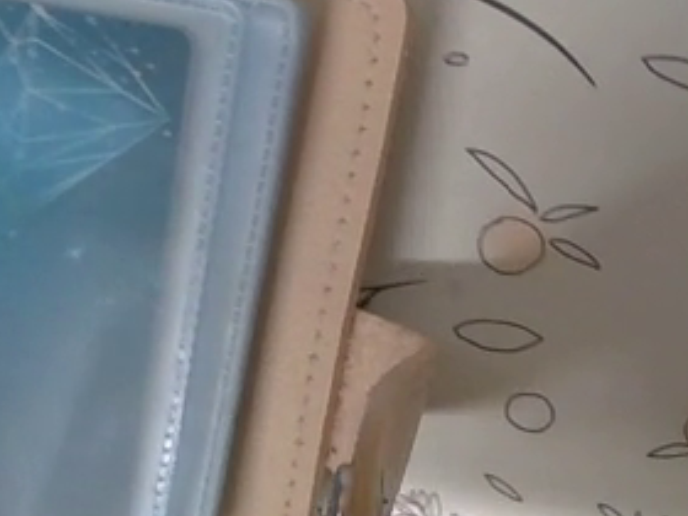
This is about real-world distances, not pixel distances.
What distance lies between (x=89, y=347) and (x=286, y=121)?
1.75 inches

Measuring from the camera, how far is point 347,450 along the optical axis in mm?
135

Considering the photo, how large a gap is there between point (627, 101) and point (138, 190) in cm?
6.6

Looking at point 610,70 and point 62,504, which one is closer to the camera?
point 610,70

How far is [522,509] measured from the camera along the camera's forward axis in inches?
5.20

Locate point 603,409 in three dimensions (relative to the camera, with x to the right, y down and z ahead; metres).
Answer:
(0.034, 0.020, 0.127)

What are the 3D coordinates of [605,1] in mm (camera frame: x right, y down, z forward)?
(33, -32, 120)

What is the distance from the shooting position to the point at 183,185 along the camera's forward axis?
13.1 centimetres

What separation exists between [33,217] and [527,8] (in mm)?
74

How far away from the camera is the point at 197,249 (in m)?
0.133

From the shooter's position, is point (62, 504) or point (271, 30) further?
point (62, 504)

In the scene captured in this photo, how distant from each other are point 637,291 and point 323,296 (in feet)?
0.136

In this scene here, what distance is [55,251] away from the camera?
13.7cm

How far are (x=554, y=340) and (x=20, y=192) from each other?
3.03 inches

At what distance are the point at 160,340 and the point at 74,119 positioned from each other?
0.110 ft

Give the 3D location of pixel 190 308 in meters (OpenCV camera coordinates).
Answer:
(-0.022, 0.007, 0.136)

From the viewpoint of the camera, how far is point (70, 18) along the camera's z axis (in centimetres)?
12.9

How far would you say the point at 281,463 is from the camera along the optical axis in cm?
13.9

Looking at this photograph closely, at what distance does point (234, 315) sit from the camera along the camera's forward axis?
0.136m

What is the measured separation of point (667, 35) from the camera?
0.389 feet
